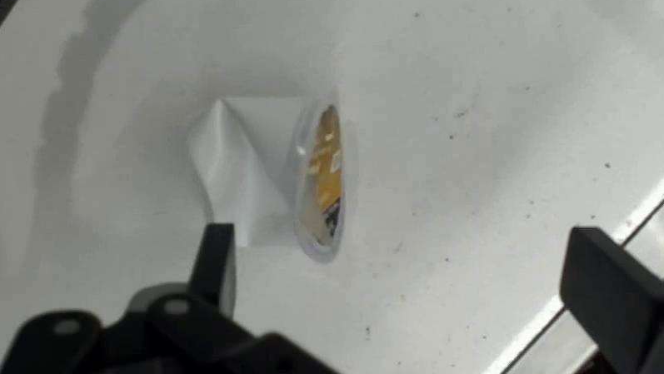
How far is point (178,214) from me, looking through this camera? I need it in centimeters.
Roughly 20.5 centimeters

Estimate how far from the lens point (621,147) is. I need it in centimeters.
Roughly 20.3 centimeters

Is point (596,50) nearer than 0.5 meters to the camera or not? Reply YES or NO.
YES

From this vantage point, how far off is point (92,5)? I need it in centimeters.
Roughly 19.5 centimeters

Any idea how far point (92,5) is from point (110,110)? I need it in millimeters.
Roughly 35 millimeters

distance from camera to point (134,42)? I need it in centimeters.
Roughly 19.7 centimeters

